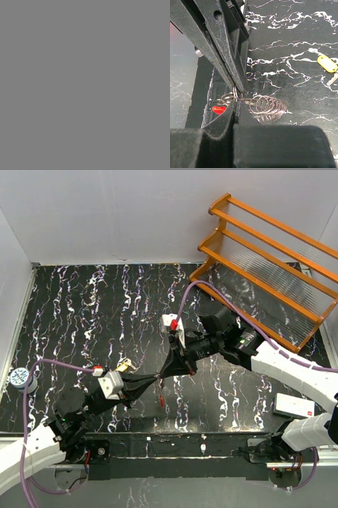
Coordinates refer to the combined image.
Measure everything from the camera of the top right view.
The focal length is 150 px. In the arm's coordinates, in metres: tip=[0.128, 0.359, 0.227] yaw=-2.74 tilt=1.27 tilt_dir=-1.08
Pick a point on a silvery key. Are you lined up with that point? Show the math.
Silvery key: at (337, 74)
Spot straight below the gripper: (268, 127)
Gap right in the picture ~ 0.158 m
Gap up in the picture ~ 0.101 m
Picture right, in the arm's axes = (cos(yaw), sin(yaw)) = (cos(-2.74), sin(-2.74)) = (-0.920, -0.391)
Picture up, in the arm's axes = (-sin(yaw), cos(yaw)) = (0.391, -0.920)
Move = gap right * picture right + gap up * picture up = 0.158 * (-0.920, -0.391) + 0.101 * (0.391, -0.920) = (-0.106, -0.155) m
New position = tip + move = (0.128, 0.359) + (-0.106, -0.155) = (0.022, 0.204) m
Length of the move = sqrt((-0.106)**2 + (-0.155)**2) = 0.188 m
Lined up (within 0.02 m)? 0.188 >= 0.02, so no
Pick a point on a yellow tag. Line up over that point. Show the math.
Yellow tag: at (327, 63)
Spot straight below the gripper: (268, 127)
Gap right in the picture ~ 0.142 m
Gap up in the picture ~ 0.128 m
Picture right, in the arm's axes = (cos(yaw), sin(yaw)) = (cos(-2.74), sin(-2.74)) = (-0.920, -0.391)
Picture up, in the arm's axes = (-sin(yaw), cos(yaw)) = (0.391, -0.920)
Move = gap right * picture right + gap up * picture up = 0.142 * (-0.920, -0.391) + 0.128 * (0.391, -0.920) = (-0.081, -0.173) m
New position = tip + move = (0.128, 0.359) + (-0.081, -0.173) = (0.047, 0.186) m
Length of the move = sqrt((-0.081)**2 + (-0.173)**2) = 0.191 m
Lined up to begin with (within 0.02 m)? 0.191 >= 0.02, so no
